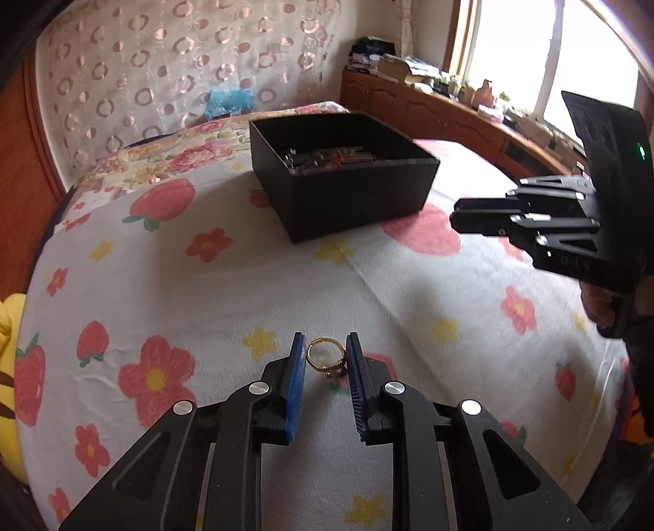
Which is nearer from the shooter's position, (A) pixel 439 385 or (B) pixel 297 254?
(A) pixel 439 385

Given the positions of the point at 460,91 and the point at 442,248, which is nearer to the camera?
the point at 442,248

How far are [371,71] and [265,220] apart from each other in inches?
80.07

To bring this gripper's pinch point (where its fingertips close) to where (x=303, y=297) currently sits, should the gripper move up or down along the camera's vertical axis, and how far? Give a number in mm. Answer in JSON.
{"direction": "up", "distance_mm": 23}

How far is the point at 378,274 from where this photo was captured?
6.65 inches

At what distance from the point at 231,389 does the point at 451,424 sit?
0.338ft

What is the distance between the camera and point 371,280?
165mm

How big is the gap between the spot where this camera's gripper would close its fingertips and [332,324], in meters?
0.015

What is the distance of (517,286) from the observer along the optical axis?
17.6cm

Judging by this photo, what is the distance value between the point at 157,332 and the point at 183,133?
1.289 metres

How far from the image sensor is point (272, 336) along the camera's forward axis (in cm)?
13.6

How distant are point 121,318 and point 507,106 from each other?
1.869 metres

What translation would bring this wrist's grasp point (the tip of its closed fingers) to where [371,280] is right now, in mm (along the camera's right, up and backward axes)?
(30, 33, -35)

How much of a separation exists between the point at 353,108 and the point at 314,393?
7.392 ft

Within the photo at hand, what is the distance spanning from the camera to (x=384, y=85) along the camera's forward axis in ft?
4.525

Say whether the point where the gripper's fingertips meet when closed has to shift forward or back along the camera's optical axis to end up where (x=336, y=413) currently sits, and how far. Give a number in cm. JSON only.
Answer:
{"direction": "back", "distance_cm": 1.8}

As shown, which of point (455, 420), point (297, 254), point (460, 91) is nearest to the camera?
point (455, 420)

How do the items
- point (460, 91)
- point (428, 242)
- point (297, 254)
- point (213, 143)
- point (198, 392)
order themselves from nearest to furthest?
point (198, 392) < point (297, 254) < point (428, 242) < point (213, 143) < point (460, 91)

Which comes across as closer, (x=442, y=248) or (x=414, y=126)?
(x=442, y=248)

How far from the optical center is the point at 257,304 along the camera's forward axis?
0.482 ft

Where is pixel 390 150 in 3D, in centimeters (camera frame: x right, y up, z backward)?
(6.3, 12.5, -22.0)

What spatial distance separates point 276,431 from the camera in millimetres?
61

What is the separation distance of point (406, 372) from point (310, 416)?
0.058 meters

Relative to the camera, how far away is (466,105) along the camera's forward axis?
43.79 inches

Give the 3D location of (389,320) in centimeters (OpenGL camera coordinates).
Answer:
(3.8, -2.6, -14.8)

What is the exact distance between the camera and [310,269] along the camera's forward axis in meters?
0.167

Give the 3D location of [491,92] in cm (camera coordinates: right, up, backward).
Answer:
(99.2, 111.6, -95.1)
